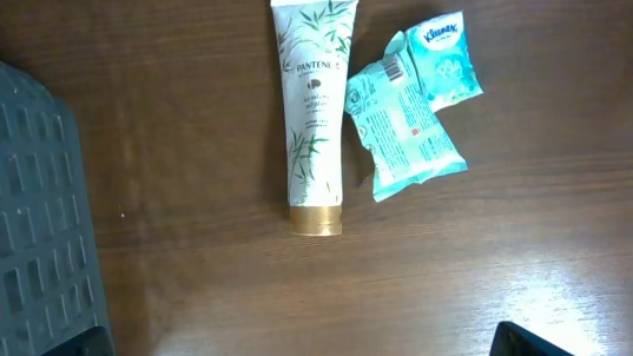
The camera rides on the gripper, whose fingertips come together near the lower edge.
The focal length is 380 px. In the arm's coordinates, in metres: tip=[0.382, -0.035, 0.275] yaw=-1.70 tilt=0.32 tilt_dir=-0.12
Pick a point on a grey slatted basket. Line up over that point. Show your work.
Grey slatted basket: at (14, 282)
Spot straight below the gripper: (305, 212)
Error right in the picture ≈ -0.185 m
Error up in the picture ≈ -0.034 m
Picture right, in the arm's axes = (cos(yaw), sin(yaw)) = (cos(-1.70), sin(-1.70)) = (-0.129, -0.992)
Picture up, in the arm's axes = (-sin(yaw), cos(yaw)) = (0.992, -0.129)
Move = error right × picture right + error up × picture up = -0.185 × (-0.129, -0.992) + (-0.034) × (0.992, -0.129) = (-0.010, 0.188) m
Target = tip + move = (0.382, -0.035) + (-0.010, 0.188) = (0.372, 0.153) m
Length of the move = √((-0.010)² + 0.188²) = 0.188 m
Lined up before moving (within 0.02 m)? 0.188 ≥ 0.02, so no
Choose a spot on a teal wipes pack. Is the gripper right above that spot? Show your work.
Teal wipes pack: at (404, 138)
Spot straight below the gripper: (305, 212)
Error right in the picture ≈ 0.084 m
Error up in the picture ≈ 0.064 m
Picture right, in the arm's axes = (cos(yaw), sin(yaw)) = (cos(-1.70), sin(-1.70)) = (-0.129, -0.992)
Picture up, in the arm's axes = (-sin(yaw), cos(yaw)) = (0.992, -0.129)
Move = error right × picture right + error up × picture up = 0.084 × (-0.129, -0.992) + 0.064 × (0.992, -0.129) = (0.053, -0.092) m
Target = tip + move = (0.382, -0.035) + (0.053, -0.092) = (0.435, -0.127) m
Length of the move = √(0.053² + (-0.092)²) = 0.106 m
Lined up (within 0.02 m)? 0.106 ≥ 0.02, so no
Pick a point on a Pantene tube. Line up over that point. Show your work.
Pantene tube: at (312, 19)
Spot straight below the gripper: (305, 212)
Error right in the picture ≈ 0.005 m
Error up in the picture ≈ 0.165 m
Picture right, in the arm's axes = (cos(yaw), sin(yaw)) = (cos(-1.70), sin(-1.70)) = (-0.129, -0.992)
Picture up, in the arm's axes = (-sin(yaw), cos(yaw)) = (0.992, -0.129)
Move = error right × picture right + error up × picture up = 0.005 × (-0.129, -0.992) + 0.165 × (0.992, -0.129) = (0.163, -0.026) m
Target = tip + move = (0.382, -0.035) + (0.163, -0.026) = (0.545, -0.061) m
Length of the move = √(0.163² + (-0.026)²) = 0.165 m
Lined up before moving (within 0.02 m)? 0.165 ≥ 0.02, so no
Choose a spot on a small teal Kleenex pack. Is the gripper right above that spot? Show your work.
Small teal Kleenex pack: at (439, 50)
Spot straight below the gripper: (305, 212)
Error right in the picture ≈ 0.111 m
Error up in the picture ≈ 0.138 m
Picture right, in the arm's axes = (cos(yaw), sin(yaw)) = (cos(-1.70), sin(-1.70)) = (-0.129, -0.992)
Picture up, in the arm's axes = (-sin(yaw), cos(yaw)) = (0.992, -0.129)
Move = error right × picture right + error up × picture up = 0.111 × (-0.129, -0.992) + 0.138 × (0.992, -0.129) = (0.123, -0.128) m
Target = tip + move = (0.382, -0.035) + (0.123, -0.128) = (0.505, -0.163) m
Length of the move = √(0.123² + (-0.128)²) = 0.178 m
Lined up (within 0.02 m)? 0.178 ≥ 0.02, so no
